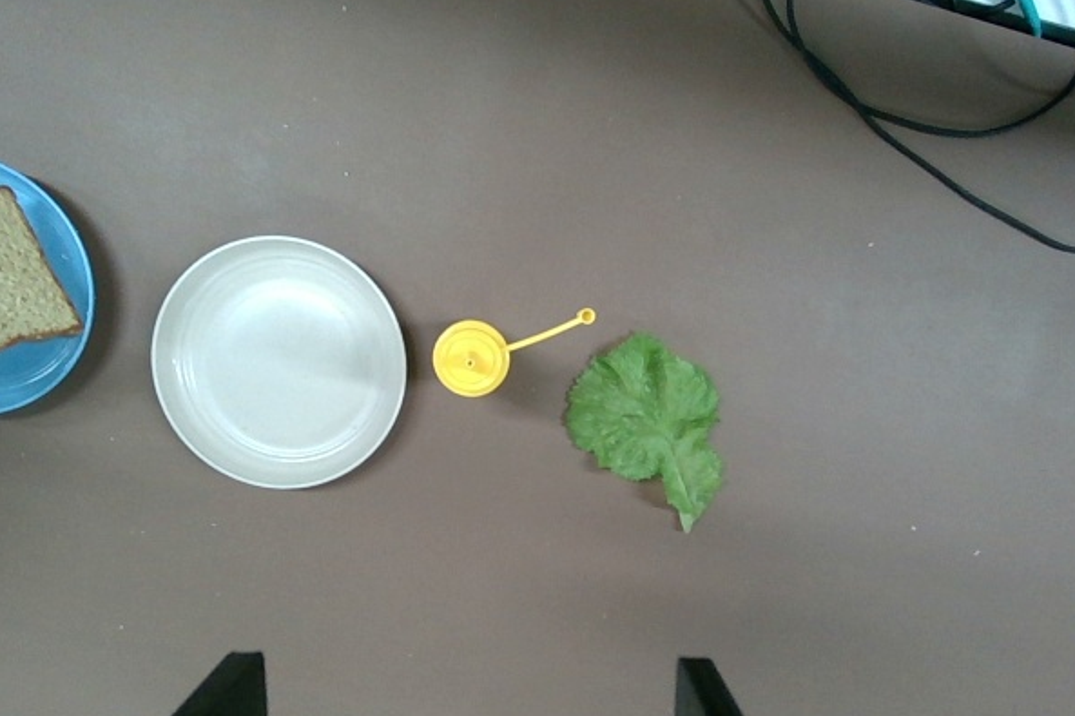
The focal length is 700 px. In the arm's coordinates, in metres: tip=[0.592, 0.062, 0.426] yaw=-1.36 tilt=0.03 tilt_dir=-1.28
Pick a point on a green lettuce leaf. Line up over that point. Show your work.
Green lettuce leaf: at (640, 405)
Spot straight below the gripper: (487, 431)
Gap right in the image ≈ 0.126 m
Gap up in the image ≈ 0.022 m
Image right, in the arm's axes = (cos(yaw), sin(yaw)) = (cos(-1.36), sin(-1.36)) = (0.209, -0.978)
Image up, in the arm's axes = (-sin(yaw), cos(yaw)) = (0.978, 0.209)
Move = gap right × image right + gap up × image up = 0.126 × (0.209, -0.978) + 0.022 × (0.978, 0.209) = (0.048, -0.119) m
Goal = tip + move = (0.592, 0.062) + (0.048, -0.119) = (0.640, -0.057) m
Length of the move = √(0.048² + (-0.119)²) = 0.128 m
Lined up already (within 0.02 m)? 0.128 ≥ 0.02, so no
